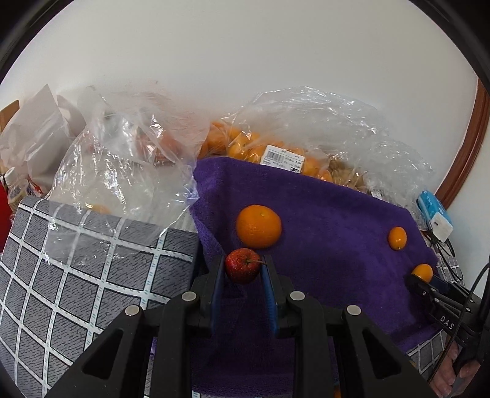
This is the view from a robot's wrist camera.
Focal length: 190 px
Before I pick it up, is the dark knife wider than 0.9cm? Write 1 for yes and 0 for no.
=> Dark knife not found.
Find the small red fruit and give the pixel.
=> (242, 265)
